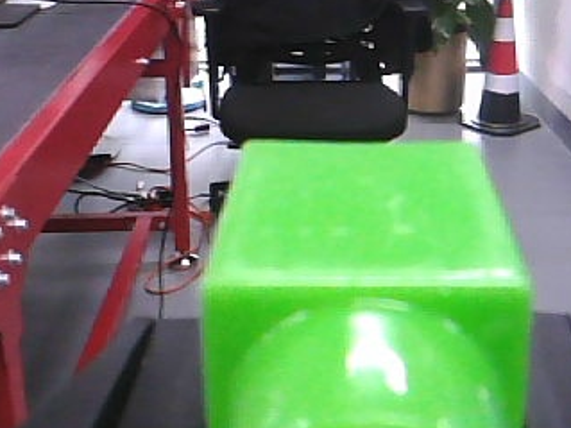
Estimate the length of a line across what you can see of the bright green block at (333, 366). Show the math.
Actual size: about 3.3 cm
Edges: (203, 366), (527, 366)
Size in the image = 527 - 203 = 324 px
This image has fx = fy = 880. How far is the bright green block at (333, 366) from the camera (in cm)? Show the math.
Depth = focal length * actual size / size in the image = 880 * 3.3 / 324 = 9.0 cm
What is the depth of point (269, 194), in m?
0.104
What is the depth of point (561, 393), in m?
0.096
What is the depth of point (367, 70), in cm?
278.2
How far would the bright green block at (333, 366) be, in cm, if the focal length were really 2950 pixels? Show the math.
Depth = focal length * actual size / size in the image = 2950 * 3.3 / 324 = 30.0 cm
